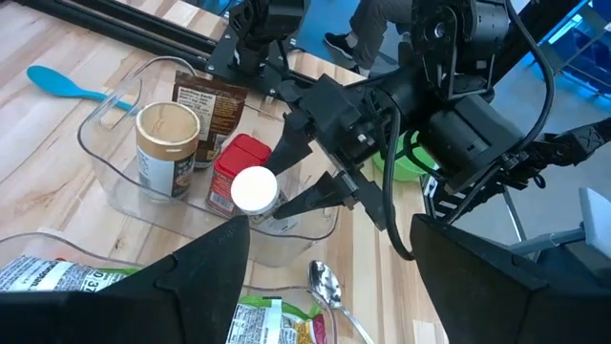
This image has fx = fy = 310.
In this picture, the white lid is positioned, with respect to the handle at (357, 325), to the left.
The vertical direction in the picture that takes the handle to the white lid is up.
